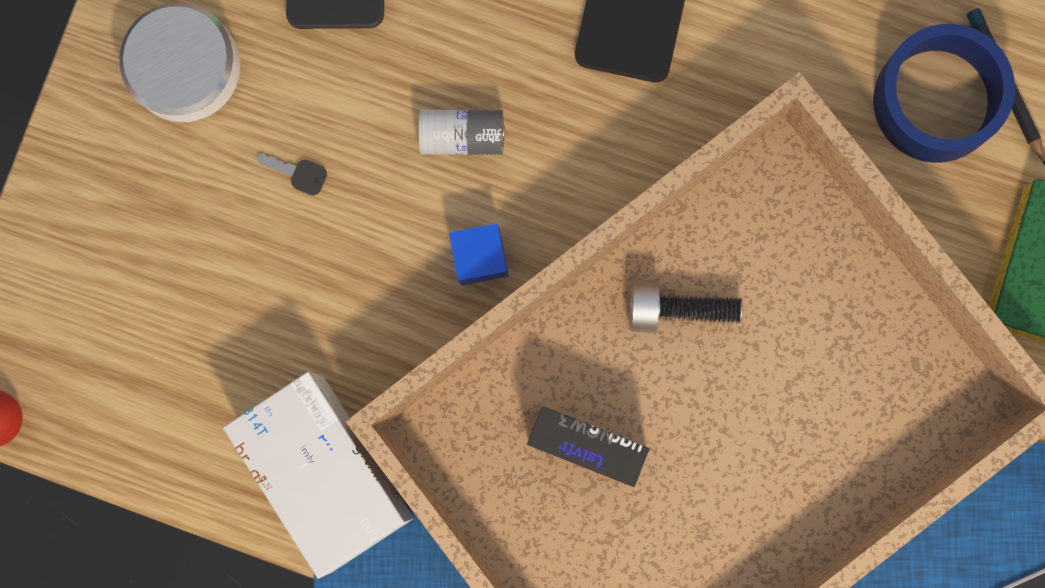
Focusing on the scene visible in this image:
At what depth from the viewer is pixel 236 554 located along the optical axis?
1.874 meters

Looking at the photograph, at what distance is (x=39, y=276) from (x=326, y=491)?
0.288 metres

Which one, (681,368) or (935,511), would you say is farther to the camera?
(681,368)

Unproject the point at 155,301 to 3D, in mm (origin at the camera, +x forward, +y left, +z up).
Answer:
(1263, 275, -5)

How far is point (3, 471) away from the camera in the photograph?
1.893m

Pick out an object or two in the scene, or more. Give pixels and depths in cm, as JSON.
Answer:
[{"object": "key", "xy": [298, 173], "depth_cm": 126.4}, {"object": "block", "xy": [478, 254], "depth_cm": 122.0}]

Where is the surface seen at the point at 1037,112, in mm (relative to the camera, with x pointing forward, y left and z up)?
(1250, -381, 135)

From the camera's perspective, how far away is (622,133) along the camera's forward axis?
1260mm

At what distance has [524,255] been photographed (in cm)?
125.5

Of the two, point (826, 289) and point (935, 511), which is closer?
point (935, 511)

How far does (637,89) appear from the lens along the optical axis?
1.263 meters

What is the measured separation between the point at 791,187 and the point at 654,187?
5.00 inches

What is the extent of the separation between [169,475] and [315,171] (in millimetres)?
250

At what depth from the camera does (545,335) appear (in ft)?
4.077

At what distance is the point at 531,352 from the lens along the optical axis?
124.2cm

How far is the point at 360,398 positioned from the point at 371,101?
224mm

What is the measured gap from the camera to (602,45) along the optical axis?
49.57 inches
